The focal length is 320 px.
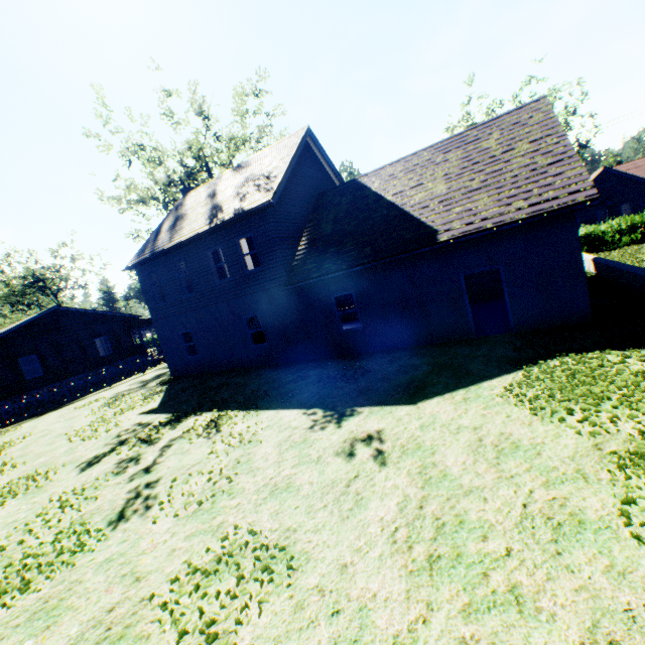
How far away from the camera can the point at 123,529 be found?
5.60m

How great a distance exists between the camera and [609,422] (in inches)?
194

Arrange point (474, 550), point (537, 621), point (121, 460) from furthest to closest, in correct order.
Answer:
point (121, 460) → point (474, 550) → point (537, 621)

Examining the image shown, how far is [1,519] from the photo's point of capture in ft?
23.2

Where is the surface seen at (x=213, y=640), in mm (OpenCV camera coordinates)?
(-1113, 3237, 3283)

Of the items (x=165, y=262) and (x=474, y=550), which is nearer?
(x=474, y=550)

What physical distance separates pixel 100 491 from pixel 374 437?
6.29 meters

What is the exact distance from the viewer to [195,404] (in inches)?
482

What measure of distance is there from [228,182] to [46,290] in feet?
186

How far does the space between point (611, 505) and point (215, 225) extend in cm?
1537

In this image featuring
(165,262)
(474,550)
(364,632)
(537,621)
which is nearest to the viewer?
(537,621)

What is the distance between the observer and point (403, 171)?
14.5m

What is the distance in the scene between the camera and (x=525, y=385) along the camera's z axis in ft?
21.7

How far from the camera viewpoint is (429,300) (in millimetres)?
11406

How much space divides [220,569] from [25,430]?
58.1 ft

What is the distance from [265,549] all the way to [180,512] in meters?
2.27

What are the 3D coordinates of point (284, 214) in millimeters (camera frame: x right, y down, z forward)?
(-1724, -4942, 14711)

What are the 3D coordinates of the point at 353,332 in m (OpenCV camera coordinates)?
(1.25, 0.39, 13.12)

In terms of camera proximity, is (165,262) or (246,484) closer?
(246,484)

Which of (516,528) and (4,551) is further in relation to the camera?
(4,551)

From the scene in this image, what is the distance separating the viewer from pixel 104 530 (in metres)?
5.72

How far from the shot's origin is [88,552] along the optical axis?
17.2 ft

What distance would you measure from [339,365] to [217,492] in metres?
6.95
